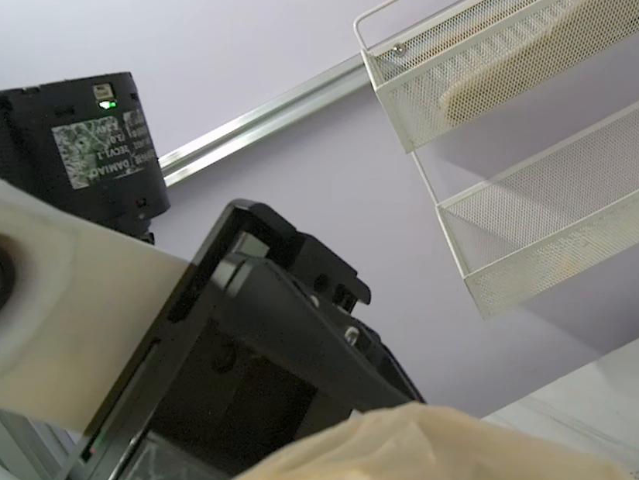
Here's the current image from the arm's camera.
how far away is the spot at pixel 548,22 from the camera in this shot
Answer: The spot at pixel 548,22 sits 0.396 m from the camera.
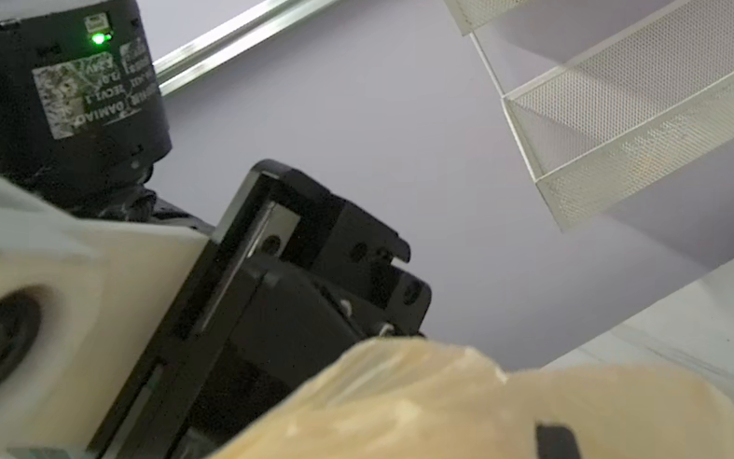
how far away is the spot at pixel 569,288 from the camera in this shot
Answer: The spot at pixel 569,288 sits 0.635 m from the camera.
